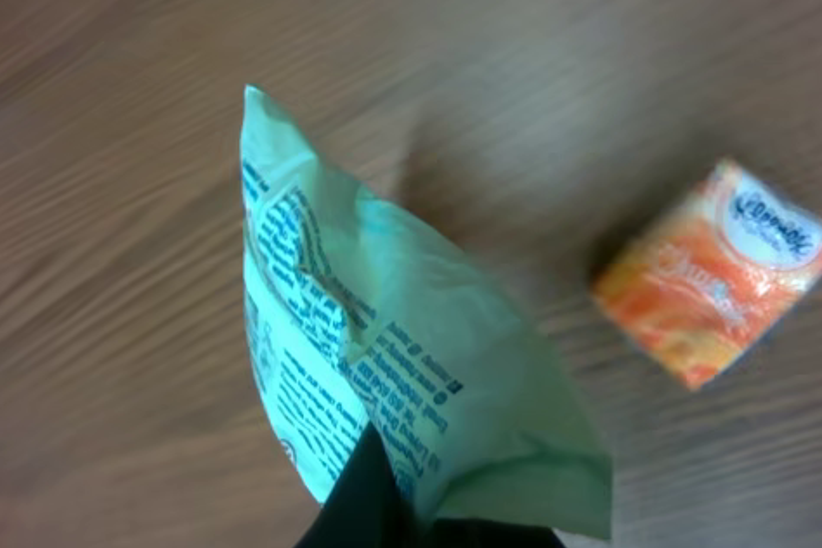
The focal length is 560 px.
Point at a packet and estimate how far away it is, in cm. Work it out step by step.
Position in the image: (704, 283)
Edges: (640, 344), (787, 203)
Size in pixels = sqrt((787 - 640)^2 + (344 - 203)^2) = 204 px
Actual size ≈ 7.1 cm
Distance = focal length * actual size / size in pixels = 560 * 7.1 / 204 = 19.5 cm
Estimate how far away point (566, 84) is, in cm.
23.3
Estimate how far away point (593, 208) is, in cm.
23.6
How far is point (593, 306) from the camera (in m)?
0.241
